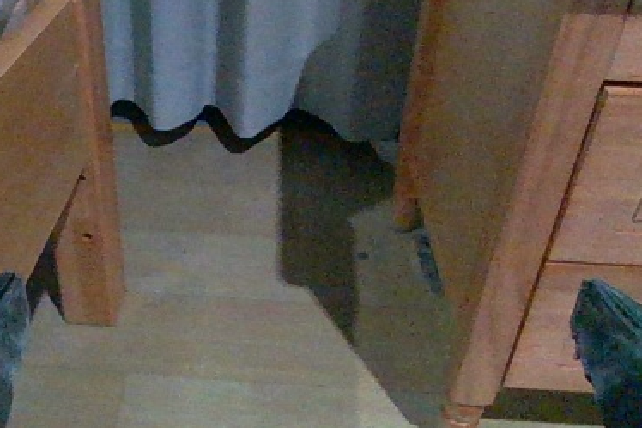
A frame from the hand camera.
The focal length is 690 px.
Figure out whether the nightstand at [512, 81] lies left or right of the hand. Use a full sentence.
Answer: To reach the nightstand at [512, 81], the hand has to go right.
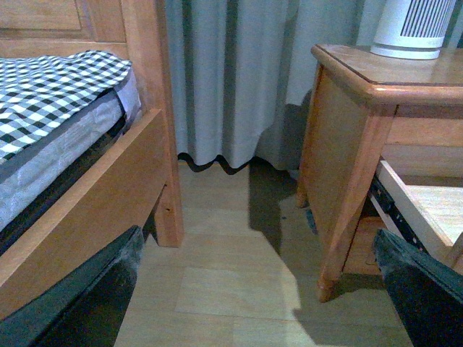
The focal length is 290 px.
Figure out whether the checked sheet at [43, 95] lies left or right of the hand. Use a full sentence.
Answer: To reach the checked sheet at [43, 95], the hand has to go left.
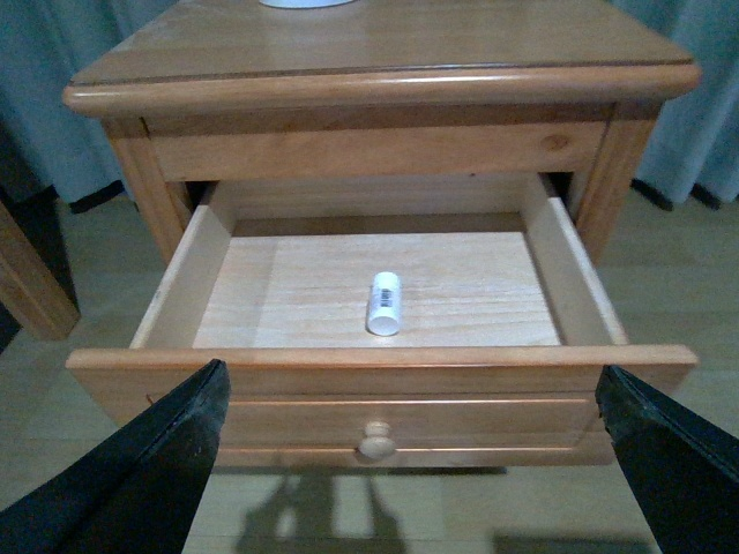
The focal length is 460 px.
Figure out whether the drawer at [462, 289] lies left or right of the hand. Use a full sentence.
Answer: To reach the drawer at [462, 289], the hand has to go right.
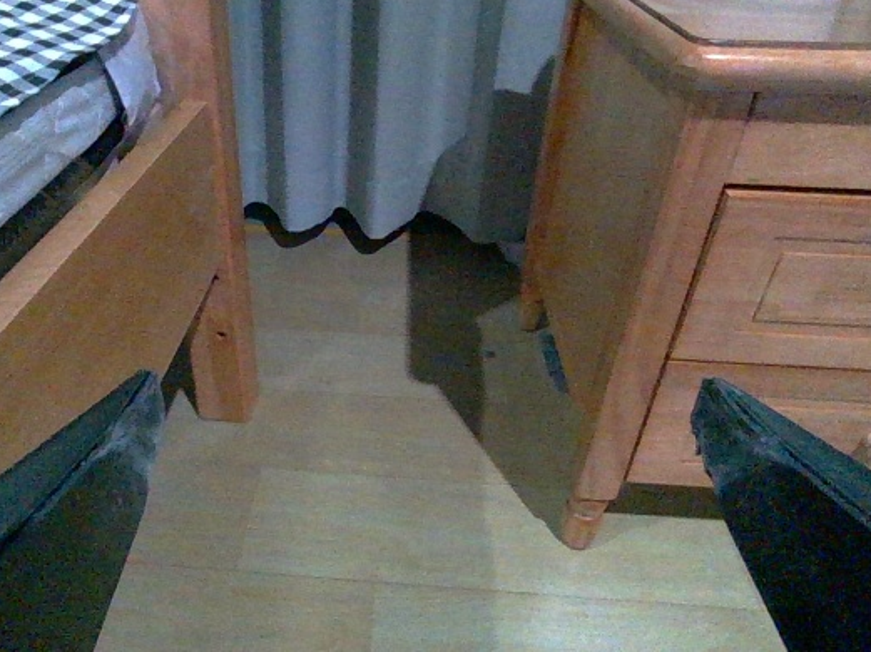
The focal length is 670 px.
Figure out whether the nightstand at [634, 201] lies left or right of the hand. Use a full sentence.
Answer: To reach the nightstand at [634, 201], the hand has to go right.
